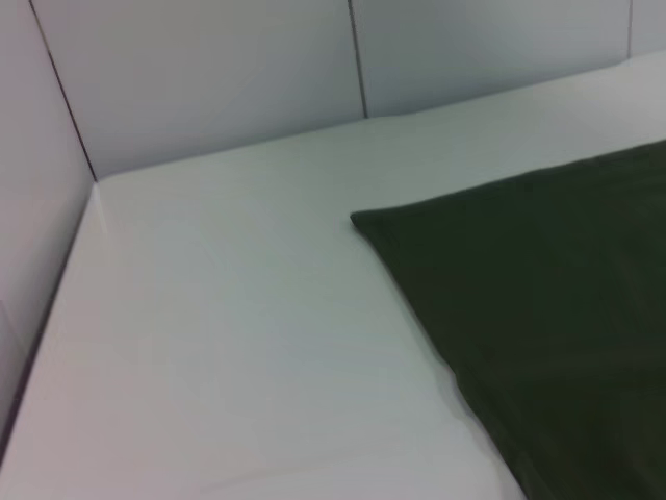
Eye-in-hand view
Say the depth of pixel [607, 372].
Its depth is about 377 mm.
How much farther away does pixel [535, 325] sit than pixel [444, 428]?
Roughly 63 mm farther from the camera.
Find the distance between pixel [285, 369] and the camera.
That's 435 mm.
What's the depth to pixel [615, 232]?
Depth: 511 mm.
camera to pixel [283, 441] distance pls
It's 377 mm away.
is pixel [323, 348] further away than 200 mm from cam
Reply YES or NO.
YES.
